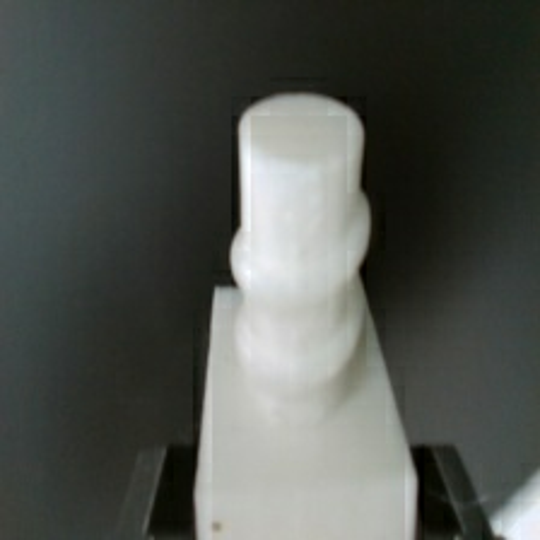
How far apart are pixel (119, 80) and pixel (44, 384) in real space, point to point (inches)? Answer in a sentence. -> Pixel (44, 384) lies at a distance from pixel (119, 80) of about 1.9 inches.
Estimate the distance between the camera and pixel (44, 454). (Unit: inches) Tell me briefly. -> The distance between the lens and pixel (44, 454) is 4.0 inches.
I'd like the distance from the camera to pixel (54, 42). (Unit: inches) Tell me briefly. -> The camera sees pixel (54, 42) at a depth of 3.5 inches.
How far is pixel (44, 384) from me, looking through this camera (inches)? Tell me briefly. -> The scene depth at pixel (44, 384) is 3.9 inches.
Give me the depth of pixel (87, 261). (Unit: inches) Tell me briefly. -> From the lens, pixel (87, 261) is about 3.8 inches away.
